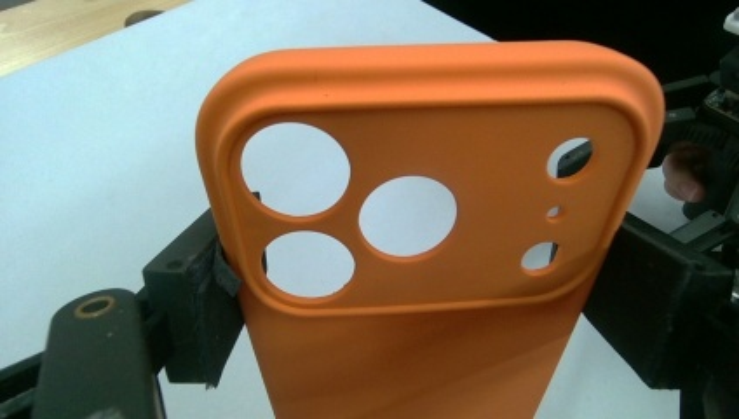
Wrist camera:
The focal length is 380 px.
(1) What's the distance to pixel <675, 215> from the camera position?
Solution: 33.6 centimeters.
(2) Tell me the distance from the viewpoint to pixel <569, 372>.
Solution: 23.2 centimeters.
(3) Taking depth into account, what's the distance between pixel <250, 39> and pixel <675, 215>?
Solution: 41.8 centimeters.
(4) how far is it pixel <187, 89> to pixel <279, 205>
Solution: 12.8 centimeters.
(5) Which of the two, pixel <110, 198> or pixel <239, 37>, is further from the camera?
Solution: Pixel <239, 37>.
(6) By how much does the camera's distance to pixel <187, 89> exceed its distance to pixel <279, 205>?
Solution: 3.9 centimeters.
